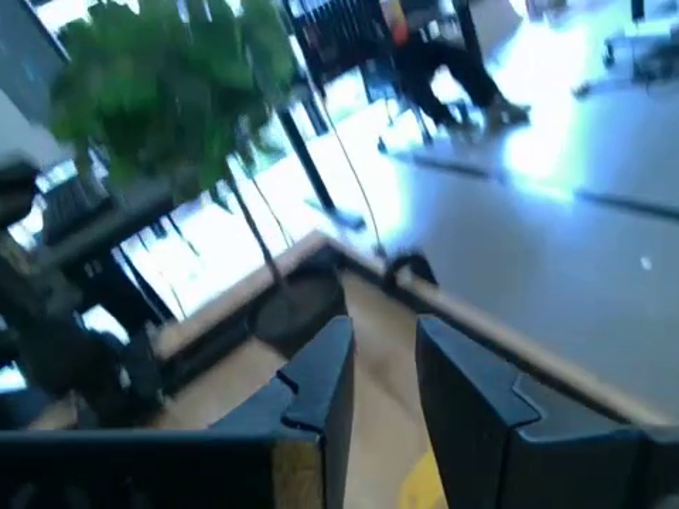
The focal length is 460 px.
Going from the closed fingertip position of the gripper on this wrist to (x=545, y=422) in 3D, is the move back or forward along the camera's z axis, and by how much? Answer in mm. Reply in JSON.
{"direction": "back", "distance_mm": 49}

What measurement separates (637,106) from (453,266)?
1.542m

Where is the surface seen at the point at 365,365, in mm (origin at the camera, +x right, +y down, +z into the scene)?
(31, 130, 536)

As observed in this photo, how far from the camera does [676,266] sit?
1.551m

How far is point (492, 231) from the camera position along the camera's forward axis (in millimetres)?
2161

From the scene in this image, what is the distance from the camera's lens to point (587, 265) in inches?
68.12

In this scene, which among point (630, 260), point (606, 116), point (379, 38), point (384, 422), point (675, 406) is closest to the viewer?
point (384, 422)

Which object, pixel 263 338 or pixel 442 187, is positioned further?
pixel 442 187

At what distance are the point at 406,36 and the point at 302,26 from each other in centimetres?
62.9

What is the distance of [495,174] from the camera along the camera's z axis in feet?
8.415

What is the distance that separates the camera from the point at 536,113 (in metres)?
2.987

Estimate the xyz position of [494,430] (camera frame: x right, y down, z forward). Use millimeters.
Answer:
(22, 25, 63)

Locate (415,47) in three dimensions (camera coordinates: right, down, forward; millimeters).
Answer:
(491, -1347, 2973)

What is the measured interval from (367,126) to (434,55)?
84.4 centimetres

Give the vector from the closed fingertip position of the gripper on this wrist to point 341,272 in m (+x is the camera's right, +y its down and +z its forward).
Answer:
(-0.008, 0.009, 0.607)

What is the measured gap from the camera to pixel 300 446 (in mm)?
43

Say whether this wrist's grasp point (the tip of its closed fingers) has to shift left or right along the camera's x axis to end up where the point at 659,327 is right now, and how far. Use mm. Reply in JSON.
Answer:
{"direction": "right", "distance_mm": 973}

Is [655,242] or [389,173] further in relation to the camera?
[389,173]

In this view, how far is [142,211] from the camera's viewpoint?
93.7cm

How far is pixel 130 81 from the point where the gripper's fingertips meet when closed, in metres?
0.294

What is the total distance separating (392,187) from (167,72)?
8.825 ft

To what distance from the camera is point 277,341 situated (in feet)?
1.601

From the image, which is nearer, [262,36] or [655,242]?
[262,36]

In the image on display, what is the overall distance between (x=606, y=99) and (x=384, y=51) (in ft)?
4.695

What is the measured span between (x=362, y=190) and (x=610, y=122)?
1498 millimetres

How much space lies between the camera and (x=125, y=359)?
0.649 meters

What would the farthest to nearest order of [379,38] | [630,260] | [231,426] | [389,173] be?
[389,173] → [379,38] → [630,260] → [231,426]
